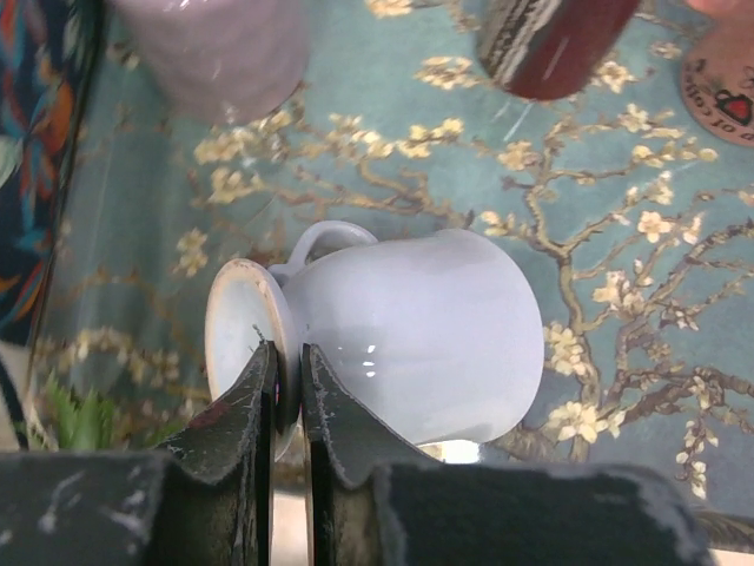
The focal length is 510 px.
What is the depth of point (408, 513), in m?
0.032
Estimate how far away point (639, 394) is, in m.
0.235
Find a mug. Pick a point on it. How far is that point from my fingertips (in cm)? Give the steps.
Where the fingertips would meet: pixel (291, 357), depth ≈ 14.9 cm
Mug: pixel (417, 311), depth ≈ 17.0 cm
Ahead = object depth − fingertip depth = 17.0 − 14.9 = 2.1 cm
Right of the fingertips ≈ 4.1 cm
Down from the fingertips ≈ -1.2 cm
Straight-line distance = √(ahead² + right² + down²) = √(2.1² + 4.1² + (-1.2)²) = 4.8 cm
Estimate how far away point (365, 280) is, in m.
0.169
